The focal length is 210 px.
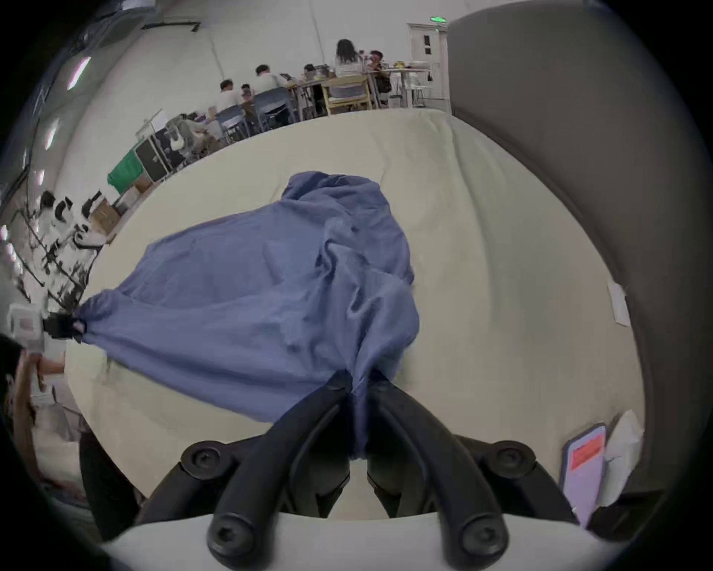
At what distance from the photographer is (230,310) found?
0.207 m

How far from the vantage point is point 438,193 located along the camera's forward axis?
33.2 centimetres

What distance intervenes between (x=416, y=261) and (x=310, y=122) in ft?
3.452

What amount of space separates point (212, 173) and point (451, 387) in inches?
40.66

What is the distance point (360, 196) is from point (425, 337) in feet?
0.586

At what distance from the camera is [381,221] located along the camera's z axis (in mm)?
245

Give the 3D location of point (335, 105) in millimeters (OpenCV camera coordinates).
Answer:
(-257, -2227, 1977)

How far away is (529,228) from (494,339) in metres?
0.221

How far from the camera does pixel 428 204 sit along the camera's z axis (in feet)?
1.042

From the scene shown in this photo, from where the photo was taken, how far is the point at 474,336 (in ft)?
0.644

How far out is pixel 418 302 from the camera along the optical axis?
0.227 meters

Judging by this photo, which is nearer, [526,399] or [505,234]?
[526,399]

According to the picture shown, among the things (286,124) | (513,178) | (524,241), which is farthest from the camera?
(286,124)

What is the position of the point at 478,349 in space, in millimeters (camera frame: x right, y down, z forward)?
(125, 65, 188)

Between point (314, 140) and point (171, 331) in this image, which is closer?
point (171, 331)

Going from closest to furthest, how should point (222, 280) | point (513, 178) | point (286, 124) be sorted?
point (222, 280) → point (513, 178) → point (286, 124)

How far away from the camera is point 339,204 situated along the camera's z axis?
23.3cm

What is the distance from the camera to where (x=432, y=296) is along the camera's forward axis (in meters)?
0.228

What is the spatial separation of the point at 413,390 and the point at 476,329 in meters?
0.093

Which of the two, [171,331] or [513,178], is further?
[513,178]

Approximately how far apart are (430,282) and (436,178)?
250 millimetres

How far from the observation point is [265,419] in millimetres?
164

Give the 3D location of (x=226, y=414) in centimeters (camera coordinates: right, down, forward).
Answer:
(-14.3, 14.2, 17.7)
